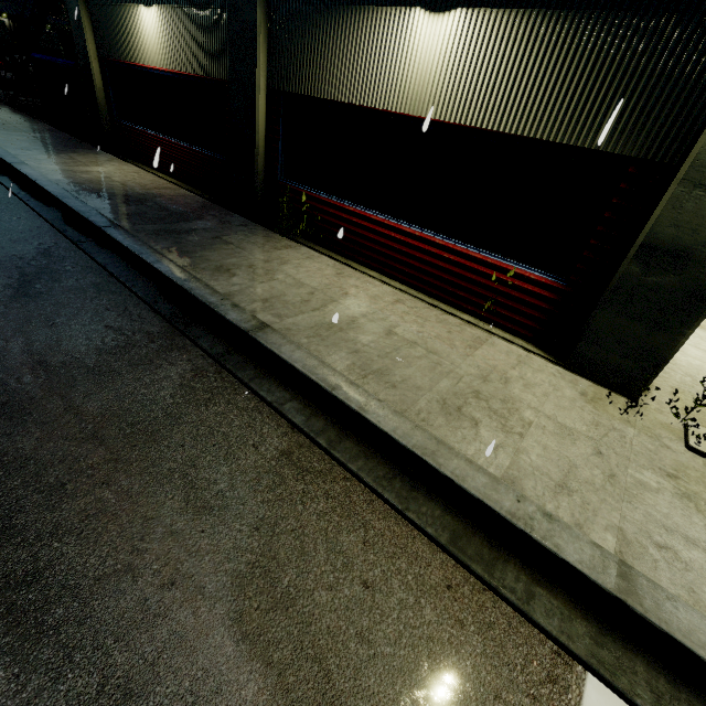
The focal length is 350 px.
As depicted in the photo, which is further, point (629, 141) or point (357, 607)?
point (629, 141)

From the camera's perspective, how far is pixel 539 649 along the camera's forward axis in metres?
2.27

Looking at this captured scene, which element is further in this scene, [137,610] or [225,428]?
[225,428]

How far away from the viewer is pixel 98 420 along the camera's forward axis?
3.13m

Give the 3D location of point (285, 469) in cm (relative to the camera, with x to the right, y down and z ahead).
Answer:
(-59, 100, 305)

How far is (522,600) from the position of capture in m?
2.42

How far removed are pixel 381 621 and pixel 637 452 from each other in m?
3.12

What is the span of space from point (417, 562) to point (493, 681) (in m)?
0.74

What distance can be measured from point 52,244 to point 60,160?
569 centimetres

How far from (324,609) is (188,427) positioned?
1916 mm

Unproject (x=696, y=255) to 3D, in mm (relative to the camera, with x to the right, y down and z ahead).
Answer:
(3738, -1062, 3840)

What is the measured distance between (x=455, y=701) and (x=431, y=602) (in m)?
0.48

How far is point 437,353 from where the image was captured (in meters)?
4.55

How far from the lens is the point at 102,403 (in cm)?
330

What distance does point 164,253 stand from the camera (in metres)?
5.68

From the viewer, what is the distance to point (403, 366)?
416 cm

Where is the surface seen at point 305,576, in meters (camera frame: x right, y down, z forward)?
(-0.32, 1.51, 2.38)

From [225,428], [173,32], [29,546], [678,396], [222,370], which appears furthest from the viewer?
[173,32]

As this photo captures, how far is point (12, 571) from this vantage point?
2131 millimetres

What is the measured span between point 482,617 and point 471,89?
595 centimetres

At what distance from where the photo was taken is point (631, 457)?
3533 mm

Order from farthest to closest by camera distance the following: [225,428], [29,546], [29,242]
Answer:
[29,242]
[225,428]
[29,546]

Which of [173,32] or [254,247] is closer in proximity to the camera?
[254,247]
